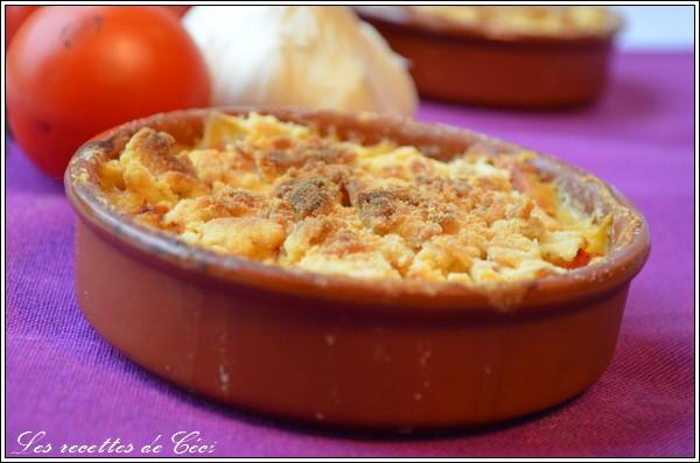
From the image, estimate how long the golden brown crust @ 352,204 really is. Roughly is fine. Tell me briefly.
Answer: That's around 14 cm.
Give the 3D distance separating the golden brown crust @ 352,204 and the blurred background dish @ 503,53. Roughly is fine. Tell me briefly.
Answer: About 29 cm, straight-line.
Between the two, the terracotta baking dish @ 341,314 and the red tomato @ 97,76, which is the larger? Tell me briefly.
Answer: The terracotta baking dish is bigger.
